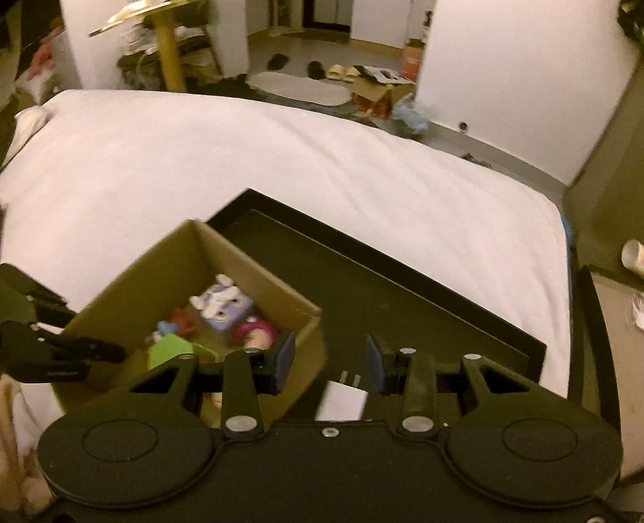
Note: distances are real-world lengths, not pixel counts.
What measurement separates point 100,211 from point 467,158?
1.255 m

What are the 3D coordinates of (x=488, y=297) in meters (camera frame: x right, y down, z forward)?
(0.195, 0.041, 0.330)

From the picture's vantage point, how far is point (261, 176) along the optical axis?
43.1 cm

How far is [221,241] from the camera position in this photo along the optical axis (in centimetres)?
24.1

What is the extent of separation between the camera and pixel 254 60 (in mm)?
1767

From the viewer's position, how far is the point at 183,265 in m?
0.271

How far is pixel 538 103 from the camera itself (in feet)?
3.096

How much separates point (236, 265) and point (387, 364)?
18.4 centimetres

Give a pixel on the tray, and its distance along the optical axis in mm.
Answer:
[402, 297], 328 mm

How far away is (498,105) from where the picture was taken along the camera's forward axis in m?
1.058

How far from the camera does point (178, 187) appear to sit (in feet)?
1.350

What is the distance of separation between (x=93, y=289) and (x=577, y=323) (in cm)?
70.8

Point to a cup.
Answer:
[634,257]

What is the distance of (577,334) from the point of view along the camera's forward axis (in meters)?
0.338

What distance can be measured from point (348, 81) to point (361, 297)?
166.9 centimetres

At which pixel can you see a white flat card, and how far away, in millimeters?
(342, 400), 246 millimeters

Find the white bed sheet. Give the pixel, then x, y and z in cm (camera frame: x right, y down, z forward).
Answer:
(322, 161), at (-1.2, -16.2, 45.6)

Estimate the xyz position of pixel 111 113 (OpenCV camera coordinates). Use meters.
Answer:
(-0.597, -0.412, 0.579)

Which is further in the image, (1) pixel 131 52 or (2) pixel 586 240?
(1) pixel 131 52

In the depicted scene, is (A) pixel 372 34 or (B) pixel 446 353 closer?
(B) pixel 446 353

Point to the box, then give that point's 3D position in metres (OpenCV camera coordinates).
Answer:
(133,277), at (-0.174, 0.012, 0.223)

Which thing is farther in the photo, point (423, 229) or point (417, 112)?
point (417, 112)
